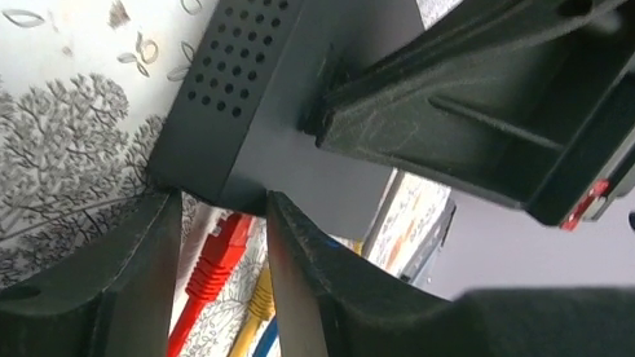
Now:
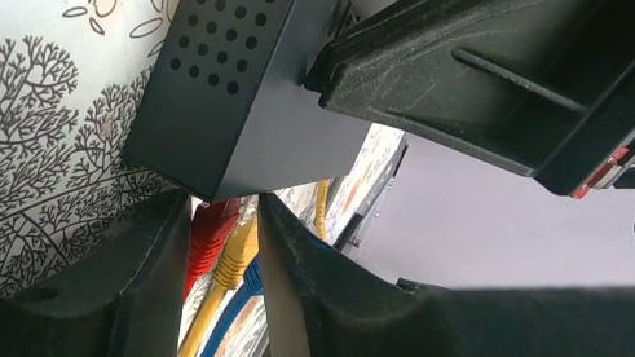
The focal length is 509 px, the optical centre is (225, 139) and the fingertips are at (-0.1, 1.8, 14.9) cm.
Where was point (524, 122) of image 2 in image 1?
[510, 162]
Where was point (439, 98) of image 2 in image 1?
[424, 140]
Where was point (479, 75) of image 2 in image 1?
[458, 120]
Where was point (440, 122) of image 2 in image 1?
[430, 161]
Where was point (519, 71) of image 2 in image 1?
[497, 116]
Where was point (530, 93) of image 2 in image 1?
[508, 134]
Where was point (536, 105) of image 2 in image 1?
[518, 146]
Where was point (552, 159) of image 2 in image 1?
[539, 194]
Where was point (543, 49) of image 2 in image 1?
[518, 97]
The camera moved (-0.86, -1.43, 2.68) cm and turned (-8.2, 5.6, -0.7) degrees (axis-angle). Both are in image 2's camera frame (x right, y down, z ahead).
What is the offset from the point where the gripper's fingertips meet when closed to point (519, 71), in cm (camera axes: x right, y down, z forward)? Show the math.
Same point in image 1: (497, 116)
Lens distortion: small
Without the rotation = (497, 116) rotated by (8.2, -5.6, 0.7) degrees = (440, 48)
Disparity in x = 440 - 519 = -79 px
Pixels from centre = 440 - 225 = 215 px
Depth = (focal length * move right - pixels from centre * move ahead) / disparity = (509 * (-0.86) - 215 * 2.68) / (-79) = (-437.74 - 576.2) / (-79) = -1013.94 / (-79) = 12.8 cm
Right of the camera = (x - centre x) * depth / focal length = (519 - 225) * 12.8 / 509 = 7.4 cm
Down from the camera = (y - centre y) * depth / focal length = (71 - 139) * 12.8 / 509 = -1.7 cm
Offset = (right, down, depth) - fingertips = (7.4, -1.7, 12.8) - (-0.1, 1.8, 14.9) = (7.5, -3.5, -2.1) cm
Would the fingertips close on that exact spot? no
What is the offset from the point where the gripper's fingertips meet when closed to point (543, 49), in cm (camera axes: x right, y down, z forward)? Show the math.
Same point in image 1: (518, 97)
Lens distortion: small
Without the rotation = (518, 97) rotated by (8.2, -5.6, 0.7) degrees = (461, 29)
Disparity in x = 461 - 543 = -82 px
Pixels from centre = 461 - 225 = 236 px
Depth = (focal length * move right - pixels from centre * move ahead) / disparity = (509 * (-0.86) - 236 * 2.68) / (-82) = (-437.74 - 632.48) / (-82) = -1070.22 / (-82) = 13.1 cm
Right of the camera ≈ 8.4 cm
Down from the camera ≈ -2.3 cm
Offset = (right, down, depth) - fingertips = (8.4, -2.3, 13.1) - (-0.1, 1.8, 14.9) = (8.5, -4.1, -1.8) cm
Would the fingertips close on that exact spot? no
